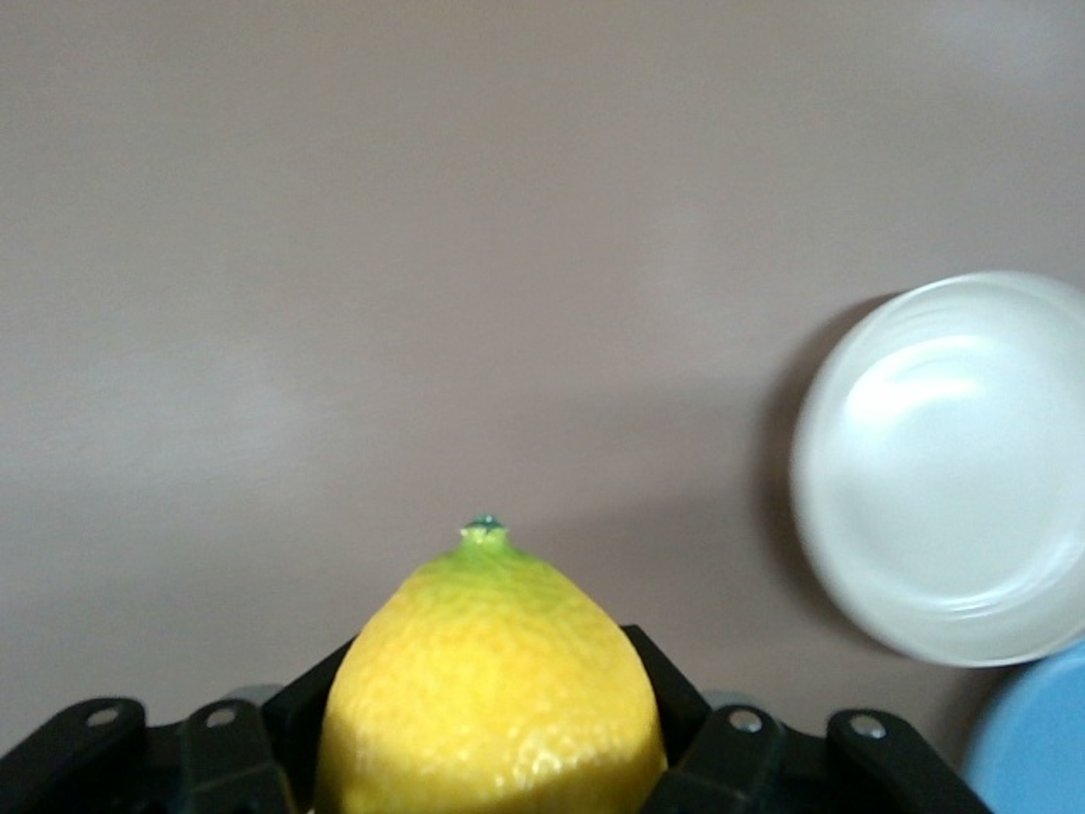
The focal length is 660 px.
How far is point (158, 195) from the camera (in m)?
0.313
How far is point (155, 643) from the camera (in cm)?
31.4
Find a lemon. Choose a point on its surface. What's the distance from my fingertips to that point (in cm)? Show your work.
Where the fingertips would meet: pixel (506, 662), depth: about 16.4 cm
Lemon: pixel (492, 694), depth: about 10.2 cm
Forward = object depth - fingertip depth = 10.2 - 16.4 = -6.2 cm
Right of the fingertips: about 0.2 cm
Down from the fingertips: about -1.9 cm
Distance = sqrt(forward^2 + right^2 + down^2) = sqrt((-6.2)^2 + 0.2^2 + (-1.9)^2) = 6.5 cm
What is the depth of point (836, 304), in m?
0.347
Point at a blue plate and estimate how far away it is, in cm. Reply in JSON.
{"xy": [1026, 762], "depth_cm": 34.9}
